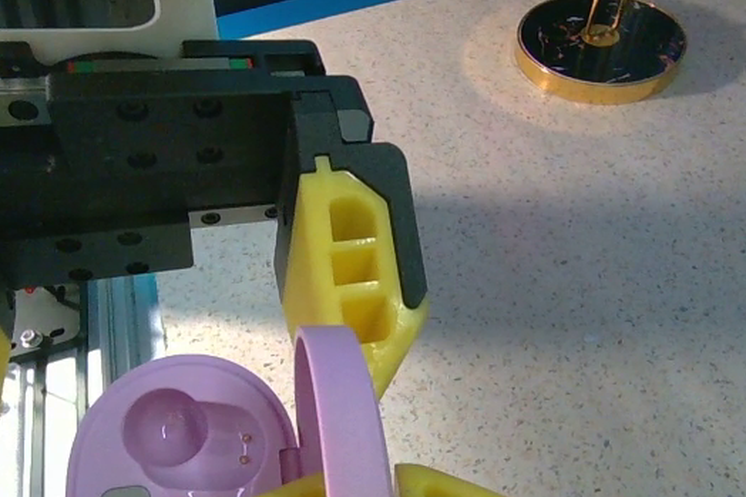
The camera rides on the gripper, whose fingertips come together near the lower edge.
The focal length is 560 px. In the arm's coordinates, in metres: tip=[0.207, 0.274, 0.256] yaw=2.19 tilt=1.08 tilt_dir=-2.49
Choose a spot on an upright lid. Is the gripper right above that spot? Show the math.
Upright lid: pixel (340, 426)
Spot straight below the gripper: (371, 494)
Error right in the image: about -0.003 m
Error up in the image: about 0.001 m
Image right, in the arm's axes = (cos(yaw), sin(yaw)) = (cos(2.19), sin(2.19)) = (-0.580, 0.814)
Image up, in the arm's axes = (-sin(yaw), cos(yaw)) = (-0.814, -0.580)
Move = error right * image right + error up * image up = -0.003 * (-0.580, 0.814) + 0.001 * (-0.814, -0.580) = (0.001, -0.003) m
Target = tip + move = (0.207, 0.274) + (0.001, -0.003) = (0.208, 0.271) m
Distance to move = sqrt(0.001^2 + (-0.003)^2) = 0.003 m
Lined up (within 0.02 m)? 0.003 < 0.02, so yes
